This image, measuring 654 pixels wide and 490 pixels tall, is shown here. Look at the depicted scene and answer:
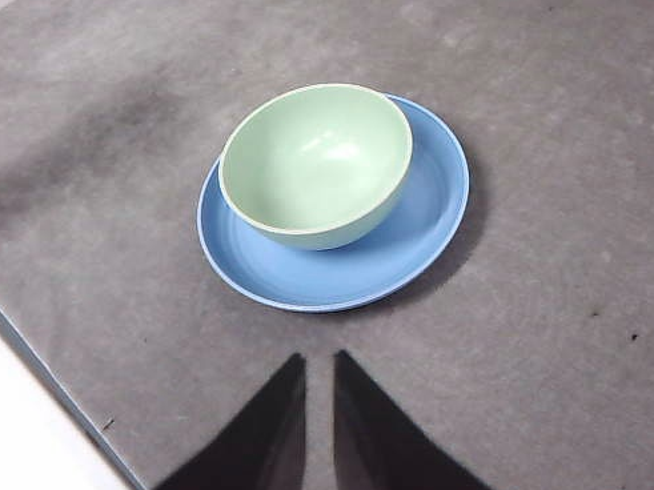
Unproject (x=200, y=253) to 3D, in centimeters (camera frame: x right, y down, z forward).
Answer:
(-9.8, 0.7, 46.1)

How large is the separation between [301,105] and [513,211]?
174mm

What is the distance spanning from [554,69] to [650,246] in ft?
0.578

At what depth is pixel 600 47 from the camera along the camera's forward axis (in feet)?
1.609

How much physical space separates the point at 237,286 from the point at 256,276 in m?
0.029

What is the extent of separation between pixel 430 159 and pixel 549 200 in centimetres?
8.8

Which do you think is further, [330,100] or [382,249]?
[330,100]

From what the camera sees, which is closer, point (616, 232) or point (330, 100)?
point (616, 232)

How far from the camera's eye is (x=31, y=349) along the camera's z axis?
442 mm

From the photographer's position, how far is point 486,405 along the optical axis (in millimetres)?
353

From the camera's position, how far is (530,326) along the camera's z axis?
37.2cm

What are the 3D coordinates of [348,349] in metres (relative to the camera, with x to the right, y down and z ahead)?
(0.014, 0.067, 0.389)

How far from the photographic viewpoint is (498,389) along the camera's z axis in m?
0.356

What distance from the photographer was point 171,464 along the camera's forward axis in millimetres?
373

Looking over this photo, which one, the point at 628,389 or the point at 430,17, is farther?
the point at 430,17

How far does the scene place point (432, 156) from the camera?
44.5 cm

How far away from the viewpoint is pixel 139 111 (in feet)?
1.875
